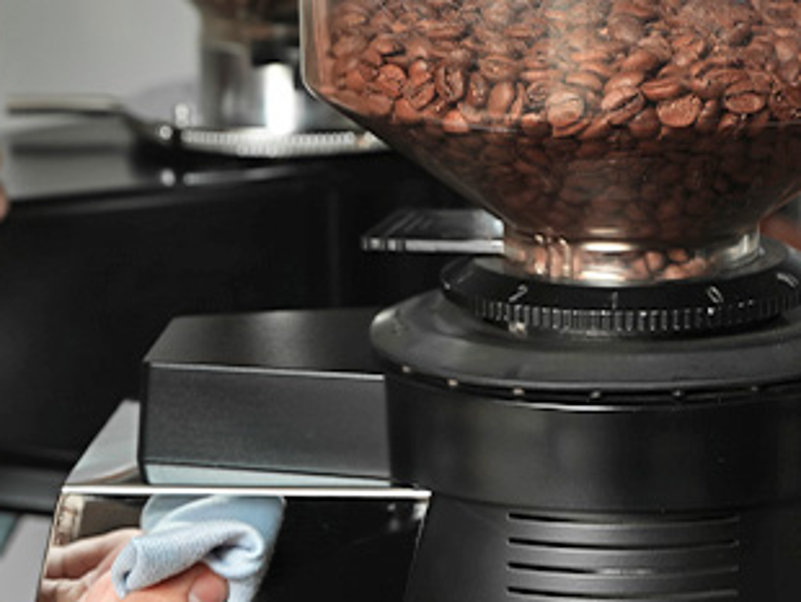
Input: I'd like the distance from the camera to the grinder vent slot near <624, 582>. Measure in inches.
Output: I'd estimate 39.0 in.
